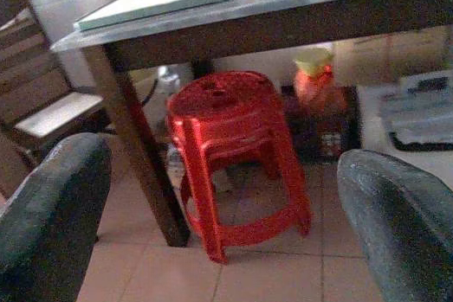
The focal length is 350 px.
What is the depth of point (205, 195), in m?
0.881
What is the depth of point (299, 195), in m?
0.938
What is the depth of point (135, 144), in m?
0.868
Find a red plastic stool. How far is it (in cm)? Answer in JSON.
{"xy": [225, 119], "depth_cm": 80.2}
